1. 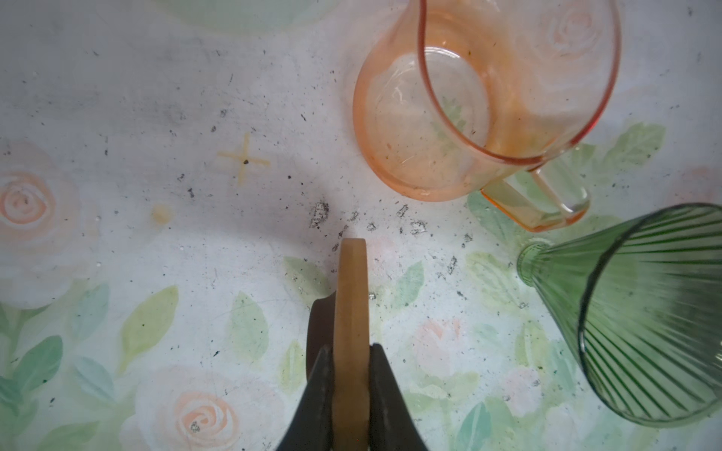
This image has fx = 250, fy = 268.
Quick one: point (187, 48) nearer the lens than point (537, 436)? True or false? true
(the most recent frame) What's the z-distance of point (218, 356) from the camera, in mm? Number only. 176
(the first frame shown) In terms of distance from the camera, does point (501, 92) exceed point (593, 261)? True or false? true
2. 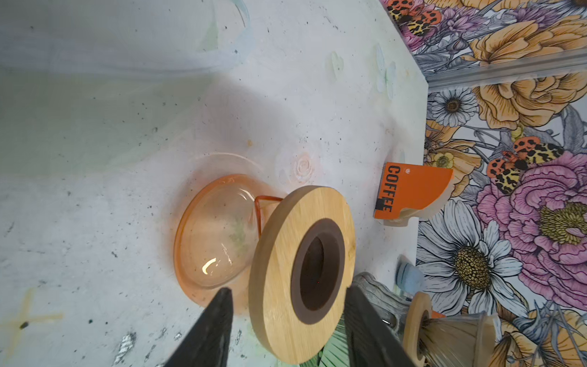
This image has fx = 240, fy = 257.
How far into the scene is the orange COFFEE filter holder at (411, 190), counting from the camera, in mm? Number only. 448
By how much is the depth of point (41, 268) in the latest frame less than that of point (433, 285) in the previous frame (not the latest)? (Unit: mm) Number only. 51
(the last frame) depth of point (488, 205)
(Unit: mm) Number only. 684
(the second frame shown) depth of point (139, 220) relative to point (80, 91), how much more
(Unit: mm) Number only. 31
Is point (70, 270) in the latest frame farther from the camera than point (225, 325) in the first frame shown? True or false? false
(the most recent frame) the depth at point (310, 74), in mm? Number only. 294
